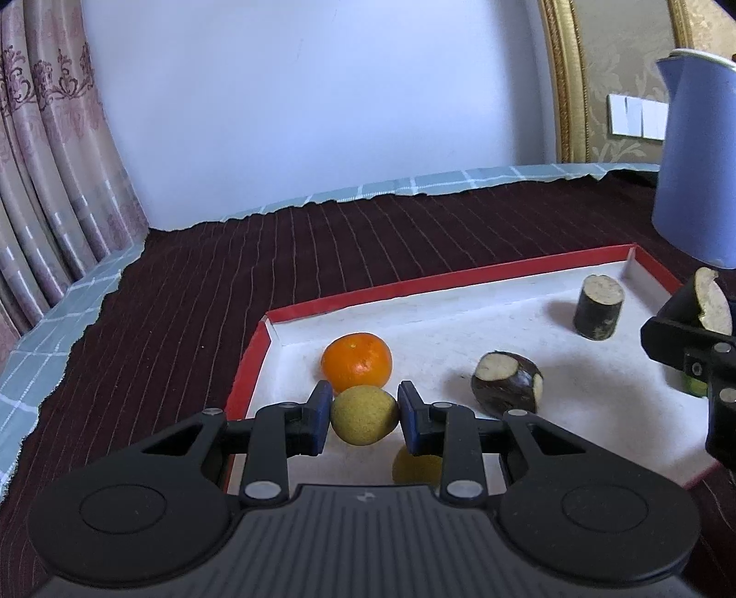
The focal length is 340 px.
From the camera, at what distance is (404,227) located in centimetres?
39.9

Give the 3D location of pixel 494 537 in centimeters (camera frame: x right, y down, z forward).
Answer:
(2.2, 3.9, 4.5)

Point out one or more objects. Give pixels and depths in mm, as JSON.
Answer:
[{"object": "red-rimmed white tray", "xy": [460, 275], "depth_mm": 242}, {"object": "orange", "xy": [356, 359], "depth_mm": 202}, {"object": "small yellow-green round fruit", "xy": [363, 416], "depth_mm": 127}]

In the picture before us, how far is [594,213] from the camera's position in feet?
1.150

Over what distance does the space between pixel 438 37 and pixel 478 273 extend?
2.169ft

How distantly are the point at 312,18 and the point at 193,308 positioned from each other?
704mm

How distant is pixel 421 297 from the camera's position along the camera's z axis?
24.8 cm

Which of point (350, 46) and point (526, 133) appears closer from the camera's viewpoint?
point (350, 46)

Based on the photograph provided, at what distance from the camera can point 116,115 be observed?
748 millimetres

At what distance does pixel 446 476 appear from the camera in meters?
0.066

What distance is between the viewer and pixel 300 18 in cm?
57.7

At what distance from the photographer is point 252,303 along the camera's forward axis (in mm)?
331

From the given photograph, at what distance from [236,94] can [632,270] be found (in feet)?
2.940

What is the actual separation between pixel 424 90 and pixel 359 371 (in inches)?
28.01

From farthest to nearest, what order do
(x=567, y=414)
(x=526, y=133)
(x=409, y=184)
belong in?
1. (x=526, y=133)
2. (x=409, y=184)
3. (x=567, y=414)

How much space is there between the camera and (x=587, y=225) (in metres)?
0.330

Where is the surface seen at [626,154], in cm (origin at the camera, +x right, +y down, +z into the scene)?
(58.2, -33.7, 54.3)

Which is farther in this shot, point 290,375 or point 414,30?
point 414,30
